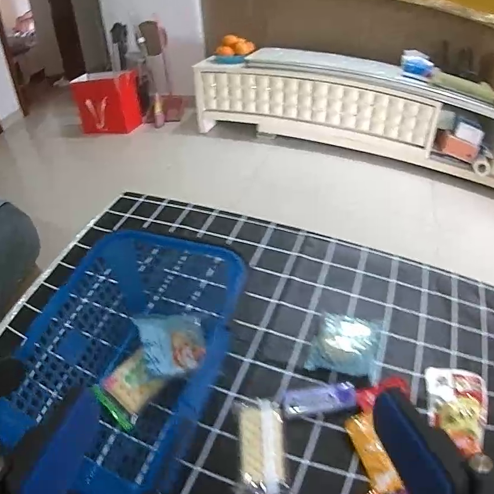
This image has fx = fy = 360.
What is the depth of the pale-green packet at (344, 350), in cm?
42.3
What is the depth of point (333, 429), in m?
0.354
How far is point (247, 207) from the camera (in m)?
1.312
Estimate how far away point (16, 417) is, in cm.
27.6
